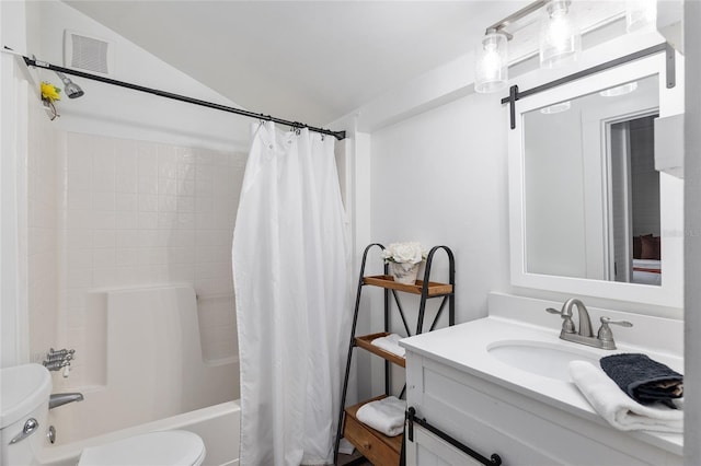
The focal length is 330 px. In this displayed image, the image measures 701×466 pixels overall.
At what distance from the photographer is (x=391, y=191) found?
202cm

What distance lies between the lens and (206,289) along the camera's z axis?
2.31 metres

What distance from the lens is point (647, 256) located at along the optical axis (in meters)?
1.06

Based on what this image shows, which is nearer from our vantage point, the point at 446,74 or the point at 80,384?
the point at 446,74

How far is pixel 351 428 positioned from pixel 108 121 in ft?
7.32

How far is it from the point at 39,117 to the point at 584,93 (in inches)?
90.5

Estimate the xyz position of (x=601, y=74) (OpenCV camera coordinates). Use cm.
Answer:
(87, -55, 115)

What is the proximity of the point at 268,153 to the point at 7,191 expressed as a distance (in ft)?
3.43

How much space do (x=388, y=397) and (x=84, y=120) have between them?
2353 mm

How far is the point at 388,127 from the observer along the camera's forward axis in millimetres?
2045

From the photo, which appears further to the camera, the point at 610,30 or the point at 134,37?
the point at 134,37

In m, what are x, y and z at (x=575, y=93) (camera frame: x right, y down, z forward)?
(0.82, -0.51, 1.22)

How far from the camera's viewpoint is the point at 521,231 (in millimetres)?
1372

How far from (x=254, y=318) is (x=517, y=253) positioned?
1304 mm

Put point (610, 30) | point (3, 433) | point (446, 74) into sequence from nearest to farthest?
point (3, 433), point (610, 30), point (446, 74)

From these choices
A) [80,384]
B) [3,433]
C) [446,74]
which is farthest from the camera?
[80,384]

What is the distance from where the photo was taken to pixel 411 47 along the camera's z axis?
155cm

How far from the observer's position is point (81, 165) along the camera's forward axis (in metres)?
1.93

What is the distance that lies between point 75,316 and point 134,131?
1.15 meters

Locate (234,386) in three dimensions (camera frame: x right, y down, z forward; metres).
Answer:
(-0.79, 1.06, 2.29)

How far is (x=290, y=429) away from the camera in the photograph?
1.78 m

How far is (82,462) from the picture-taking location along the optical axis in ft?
3.86
